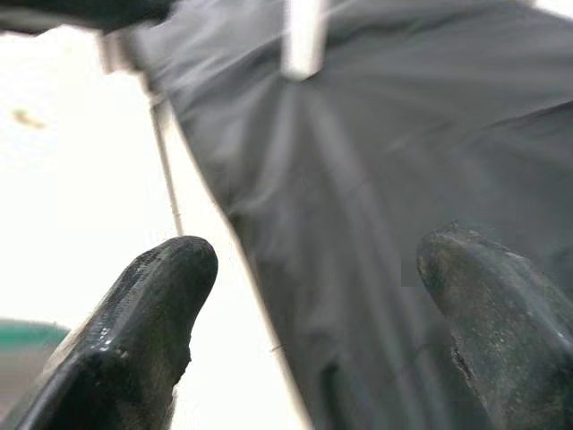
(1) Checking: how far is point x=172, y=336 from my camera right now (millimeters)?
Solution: 69 mm
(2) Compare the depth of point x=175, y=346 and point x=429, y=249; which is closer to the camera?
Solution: point x=175, y=346
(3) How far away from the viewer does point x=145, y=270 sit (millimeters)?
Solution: 74 mm
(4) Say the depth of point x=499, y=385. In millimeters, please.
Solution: 69 mm
